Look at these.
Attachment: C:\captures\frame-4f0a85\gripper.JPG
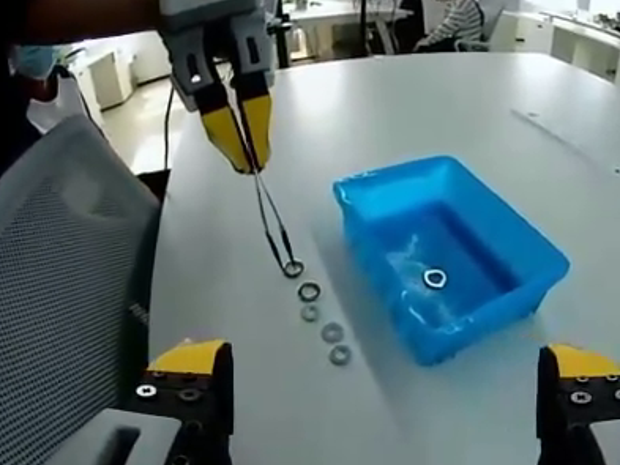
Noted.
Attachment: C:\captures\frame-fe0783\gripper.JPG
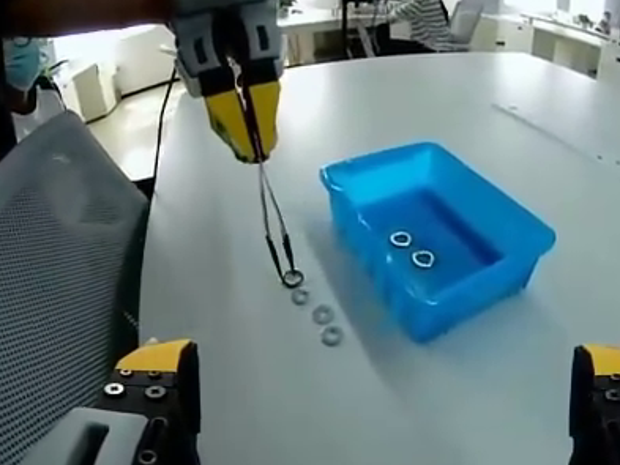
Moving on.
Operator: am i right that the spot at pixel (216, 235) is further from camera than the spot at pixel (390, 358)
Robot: Yes.
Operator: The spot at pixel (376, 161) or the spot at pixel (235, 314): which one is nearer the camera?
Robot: spot at pixel (235, 314)
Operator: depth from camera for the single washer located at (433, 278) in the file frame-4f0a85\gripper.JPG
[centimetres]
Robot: 25.1
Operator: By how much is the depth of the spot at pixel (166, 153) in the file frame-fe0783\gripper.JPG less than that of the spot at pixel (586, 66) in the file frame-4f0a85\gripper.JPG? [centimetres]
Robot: 158.9
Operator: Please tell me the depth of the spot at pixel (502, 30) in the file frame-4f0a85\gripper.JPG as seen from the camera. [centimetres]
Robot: 280.3
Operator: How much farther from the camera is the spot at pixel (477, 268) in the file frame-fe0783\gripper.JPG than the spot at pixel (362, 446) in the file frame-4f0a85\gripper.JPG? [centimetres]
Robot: 7.1
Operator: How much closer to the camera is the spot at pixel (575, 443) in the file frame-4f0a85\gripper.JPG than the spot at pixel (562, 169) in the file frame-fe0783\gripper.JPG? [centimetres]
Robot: 26.7
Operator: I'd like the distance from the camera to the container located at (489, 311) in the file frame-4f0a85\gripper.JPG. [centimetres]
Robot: 16.8
